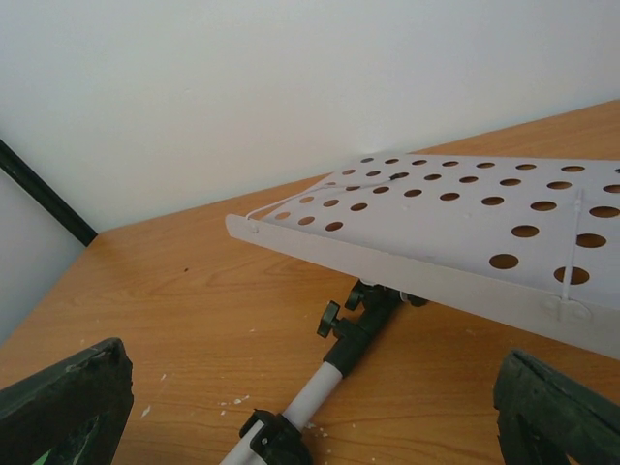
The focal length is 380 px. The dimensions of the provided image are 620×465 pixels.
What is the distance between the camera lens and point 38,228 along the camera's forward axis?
799mm

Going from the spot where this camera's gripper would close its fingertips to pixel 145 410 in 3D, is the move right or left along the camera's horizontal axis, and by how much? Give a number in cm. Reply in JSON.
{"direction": "left", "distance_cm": 17.4}

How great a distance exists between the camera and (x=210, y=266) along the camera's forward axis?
0.546 meters

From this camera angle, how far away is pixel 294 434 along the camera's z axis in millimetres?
271

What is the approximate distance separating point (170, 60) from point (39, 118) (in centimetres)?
31.4

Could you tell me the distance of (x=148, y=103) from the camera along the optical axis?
594 mm

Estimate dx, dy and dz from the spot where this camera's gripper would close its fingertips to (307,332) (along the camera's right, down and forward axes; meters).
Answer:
(-0.003, 0.070, 0.285)

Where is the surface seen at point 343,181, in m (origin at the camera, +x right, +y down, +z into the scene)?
(0.045, -0.065, 0.503)

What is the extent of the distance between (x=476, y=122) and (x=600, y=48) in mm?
145

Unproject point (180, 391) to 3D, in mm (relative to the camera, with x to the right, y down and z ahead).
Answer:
(-135, 169, 394)

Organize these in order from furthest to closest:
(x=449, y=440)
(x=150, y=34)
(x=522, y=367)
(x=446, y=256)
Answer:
1. (x=150, y=34)
2. (x=446, y=256)
3. (x=449, y=440)
4. (x=522, y=367)

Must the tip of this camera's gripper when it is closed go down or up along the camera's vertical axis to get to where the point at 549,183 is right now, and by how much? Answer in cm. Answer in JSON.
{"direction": "up", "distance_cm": 7.6}

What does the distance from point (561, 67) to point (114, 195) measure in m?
0.773

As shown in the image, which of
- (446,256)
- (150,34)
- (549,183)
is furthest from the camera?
(150,34)

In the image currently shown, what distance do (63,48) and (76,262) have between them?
1.367ft

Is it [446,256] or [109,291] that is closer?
[446,256]

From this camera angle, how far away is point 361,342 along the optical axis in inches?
12.75

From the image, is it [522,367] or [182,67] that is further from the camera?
[182,67]

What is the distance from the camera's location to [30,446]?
0.065 meters

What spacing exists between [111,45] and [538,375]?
25.17 inches

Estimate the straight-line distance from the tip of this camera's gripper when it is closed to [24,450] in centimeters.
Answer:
5.9

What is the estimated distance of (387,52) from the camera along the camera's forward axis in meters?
0.470

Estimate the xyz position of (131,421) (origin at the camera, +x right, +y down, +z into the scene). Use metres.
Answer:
(-0.186, 0.200, 0.392)

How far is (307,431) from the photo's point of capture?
30.5 centimetres

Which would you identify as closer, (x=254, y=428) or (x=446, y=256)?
(x=254, y=428)

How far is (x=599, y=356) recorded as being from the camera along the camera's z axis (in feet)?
0.842

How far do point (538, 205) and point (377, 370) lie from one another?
0.199m
